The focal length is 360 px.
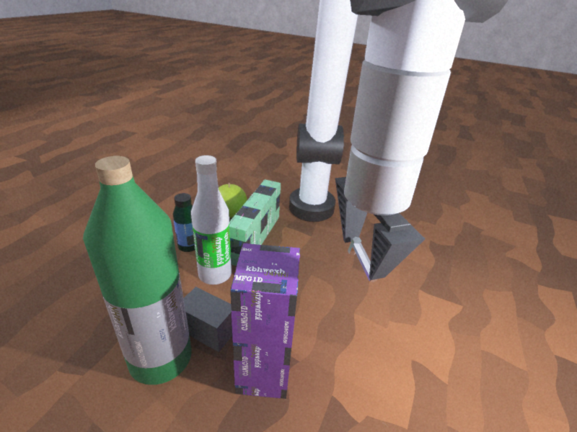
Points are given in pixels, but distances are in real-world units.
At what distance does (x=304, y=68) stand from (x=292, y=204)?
1472 millimetres

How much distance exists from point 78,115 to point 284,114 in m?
0.73

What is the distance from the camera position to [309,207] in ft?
2.62

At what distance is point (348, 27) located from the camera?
0.57 metres

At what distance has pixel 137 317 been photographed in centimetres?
40.4

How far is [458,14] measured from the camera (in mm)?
231

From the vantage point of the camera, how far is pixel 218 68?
1.92 meters

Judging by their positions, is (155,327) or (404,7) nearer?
(404,7)

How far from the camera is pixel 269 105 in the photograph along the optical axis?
1464mm

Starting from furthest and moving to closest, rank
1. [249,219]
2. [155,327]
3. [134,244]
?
1. [249,219]
2. [155,327]
3. [134,244]

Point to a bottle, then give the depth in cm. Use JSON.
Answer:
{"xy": [210, 225], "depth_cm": 56.4}

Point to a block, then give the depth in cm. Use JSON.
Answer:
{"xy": [208, 318], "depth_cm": 51.0}

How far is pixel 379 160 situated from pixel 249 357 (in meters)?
0.28

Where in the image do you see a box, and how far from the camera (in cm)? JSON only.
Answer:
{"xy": [264, 318], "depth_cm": 38.7}

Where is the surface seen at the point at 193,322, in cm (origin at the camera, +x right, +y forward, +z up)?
(-13.9, 52.3, -15.7)

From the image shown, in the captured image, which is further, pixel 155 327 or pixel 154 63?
pixel 154 63

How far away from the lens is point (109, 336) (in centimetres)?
54.0

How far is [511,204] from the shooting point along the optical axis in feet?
3.06

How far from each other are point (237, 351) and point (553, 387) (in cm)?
45.9

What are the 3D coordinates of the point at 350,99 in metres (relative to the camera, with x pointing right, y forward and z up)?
(0.280, 1.603, 0.525)
